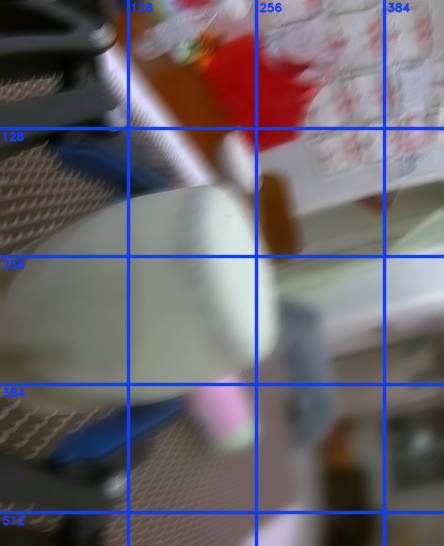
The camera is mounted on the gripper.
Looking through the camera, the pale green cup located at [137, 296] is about 7.6 cm away.
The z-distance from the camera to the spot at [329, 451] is 387.7 cm.
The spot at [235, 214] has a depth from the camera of 9.7 cm.
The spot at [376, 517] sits 291.1 cm from the camera.
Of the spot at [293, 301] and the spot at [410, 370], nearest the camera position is the spot at [293, 301].
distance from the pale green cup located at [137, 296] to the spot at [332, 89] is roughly 130.6 cm
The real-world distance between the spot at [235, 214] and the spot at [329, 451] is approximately 485.5 cm.
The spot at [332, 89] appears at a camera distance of 104.8 cm.
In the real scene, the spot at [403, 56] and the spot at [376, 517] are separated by 485.6 cm, point to point.
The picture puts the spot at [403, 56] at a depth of 85.5 cm.
